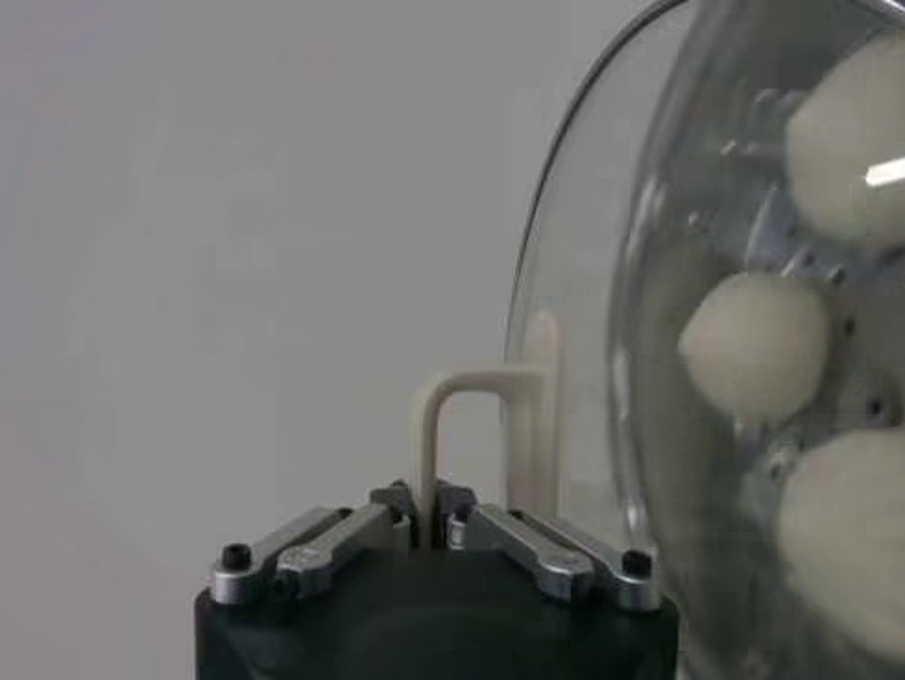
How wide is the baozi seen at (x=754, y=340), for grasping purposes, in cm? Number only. 6.6
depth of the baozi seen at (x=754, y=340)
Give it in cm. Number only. 27.5
